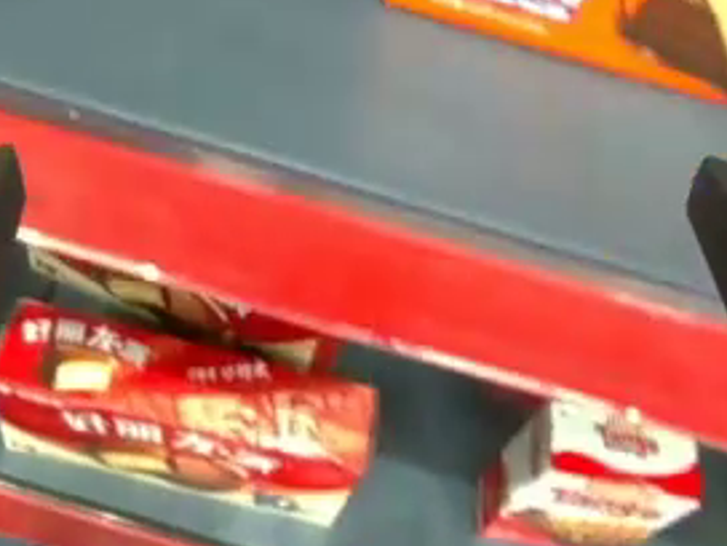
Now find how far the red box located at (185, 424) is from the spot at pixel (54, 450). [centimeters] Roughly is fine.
Straight-line distance, the spot at pixel (54, 450) to the red box located at (185, 424): 12 centimeters.
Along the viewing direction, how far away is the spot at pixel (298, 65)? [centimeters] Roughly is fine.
The camera is separated from the spot at pixel (298, 65) by 28 centimeters.
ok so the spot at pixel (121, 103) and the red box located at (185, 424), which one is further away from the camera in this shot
In terms of distance to the camera, between the spot at pixel (121, 103) and the red box located at (185, 424) the larger belongs to the red box located at (185, 424).
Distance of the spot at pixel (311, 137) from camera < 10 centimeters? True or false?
False
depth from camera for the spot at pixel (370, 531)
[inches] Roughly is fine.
Looking through the camera, the spot at pixel (370, 531) is about 25 inches away.
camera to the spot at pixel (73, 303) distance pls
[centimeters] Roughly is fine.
The distance between the lens and the spot at pixel (73, 303) is 65 centimeters.
